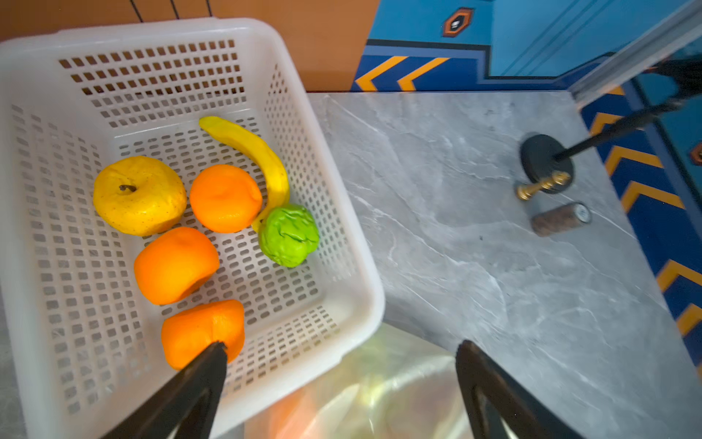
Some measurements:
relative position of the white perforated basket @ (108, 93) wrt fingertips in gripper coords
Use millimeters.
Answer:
Left 261 mm, then up 78 mm, then forward 238 mm.
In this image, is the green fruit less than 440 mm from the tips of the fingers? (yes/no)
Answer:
Yes.
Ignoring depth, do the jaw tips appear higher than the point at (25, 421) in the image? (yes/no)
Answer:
Yes.
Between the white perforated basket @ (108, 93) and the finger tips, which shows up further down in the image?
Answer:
The finger tips.
